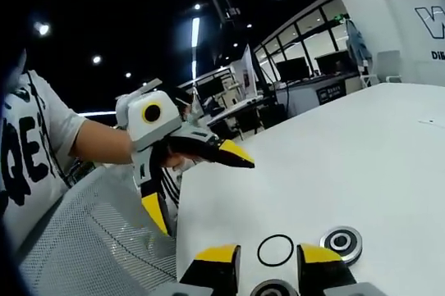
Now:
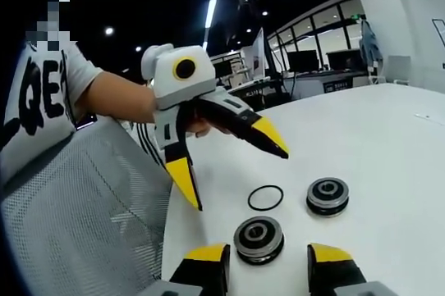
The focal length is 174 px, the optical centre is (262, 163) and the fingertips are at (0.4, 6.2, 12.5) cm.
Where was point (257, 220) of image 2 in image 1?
[270, 284]
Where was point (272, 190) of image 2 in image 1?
[282, 240]
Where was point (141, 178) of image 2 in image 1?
[146, 222]
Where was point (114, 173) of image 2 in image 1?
[117, 223]
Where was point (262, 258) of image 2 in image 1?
out of view
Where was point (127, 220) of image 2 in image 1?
[141, 270]
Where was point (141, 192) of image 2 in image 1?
[149, 238]
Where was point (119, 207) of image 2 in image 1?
[129, 257]
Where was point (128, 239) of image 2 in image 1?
[145, 286]
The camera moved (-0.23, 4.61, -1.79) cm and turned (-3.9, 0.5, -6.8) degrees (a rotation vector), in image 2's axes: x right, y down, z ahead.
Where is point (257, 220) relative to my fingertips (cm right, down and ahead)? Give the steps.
In image 1: (270, 284)
Lens distortion: too large to triangulate
Depth by eye ~ 15.1 cm
Right of the camera ~ -0.4 cm
Down from the camera ~ 5.1 cm
Offset = (right, down, depth) - fingertips = (-0.4, 5.1, 15.1) - (0.4, 6.2, 12.5) = (-0.8, -1.1, 2.6) cm
Between the fingers? no
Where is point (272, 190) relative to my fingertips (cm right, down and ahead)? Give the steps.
In image 1: (282, 240)
Lens distortion: too large to triangulate
Depth by eye ~ 21.4 cm
Right of the camera = (x - centre x) * depth / focal length = (272 - 262) * 21.4 / 174 = 1.2 cm
Down from the camera = (y - centre y) * depth / focal length = (190 - 163) * 21.4 / 174 = 3.3 cm
Offset = (right, down, depth) - fingertips = (1.2, 3.3, 21.4) - (0.4, 6.2, 12.5) = (0.8, -2.9, 8.9) cm
Between the fingers? no
